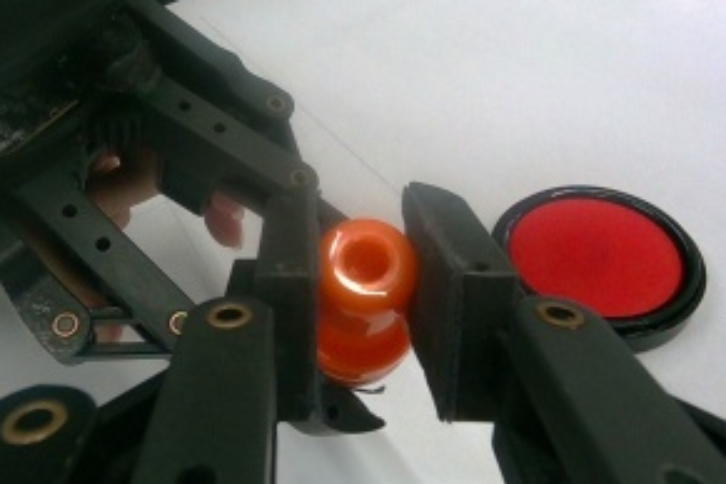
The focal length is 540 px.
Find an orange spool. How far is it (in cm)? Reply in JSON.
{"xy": [367, 285], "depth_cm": 9.2}
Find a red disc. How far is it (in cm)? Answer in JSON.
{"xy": [595, 255], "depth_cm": 19.0}
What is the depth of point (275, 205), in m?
0.099
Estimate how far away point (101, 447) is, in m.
0.059
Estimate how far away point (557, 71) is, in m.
0.294
